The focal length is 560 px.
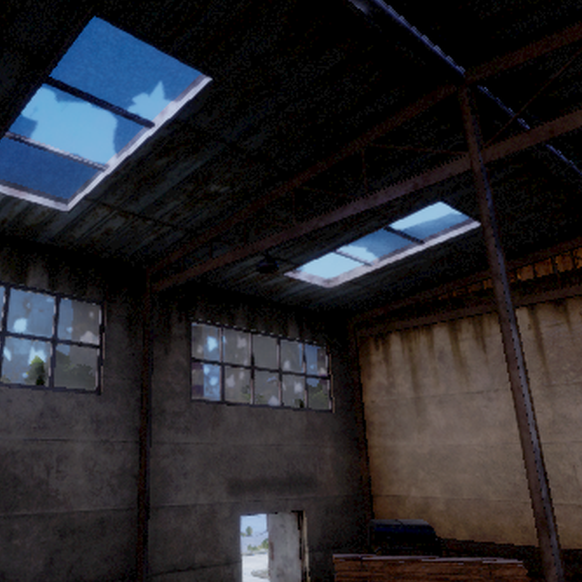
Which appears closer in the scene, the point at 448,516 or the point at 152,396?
the point at 152,396

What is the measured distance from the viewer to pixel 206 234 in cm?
1182

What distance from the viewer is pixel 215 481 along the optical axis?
13.4 metres

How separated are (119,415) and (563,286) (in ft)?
36.8

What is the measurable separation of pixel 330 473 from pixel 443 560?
7.90 metres

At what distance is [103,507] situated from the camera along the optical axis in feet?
36.3

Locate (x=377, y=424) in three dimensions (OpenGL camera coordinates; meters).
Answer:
(2.43, -4.01, -17.82)

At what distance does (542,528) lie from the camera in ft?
22.0

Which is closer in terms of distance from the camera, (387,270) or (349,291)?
(387,270)

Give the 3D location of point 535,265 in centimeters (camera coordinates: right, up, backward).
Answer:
(610, 70, -1567)

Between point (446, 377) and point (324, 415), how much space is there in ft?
11.7

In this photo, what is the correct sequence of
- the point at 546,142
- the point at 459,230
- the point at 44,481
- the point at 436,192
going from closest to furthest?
the point at 546,142 < the point at 44,481 < the point at 436,192 < the point at 459,230

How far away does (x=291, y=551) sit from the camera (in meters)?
15.5

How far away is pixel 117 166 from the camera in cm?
907

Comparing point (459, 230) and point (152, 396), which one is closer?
point (152, 396)

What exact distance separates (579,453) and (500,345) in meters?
3.00

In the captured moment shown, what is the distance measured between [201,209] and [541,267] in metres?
9.33

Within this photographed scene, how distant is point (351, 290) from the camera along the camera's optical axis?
16.5 metres

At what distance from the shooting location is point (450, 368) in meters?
16.7

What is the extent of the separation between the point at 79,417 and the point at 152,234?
4.12 metres

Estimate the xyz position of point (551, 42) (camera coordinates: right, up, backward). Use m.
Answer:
(3.23, 3.20, -7.69)

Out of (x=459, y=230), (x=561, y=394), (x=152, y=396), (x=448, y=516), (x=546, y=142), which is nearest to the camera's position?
(x=546, y=142)

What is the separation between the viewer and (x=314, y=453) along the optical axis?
53.5ft
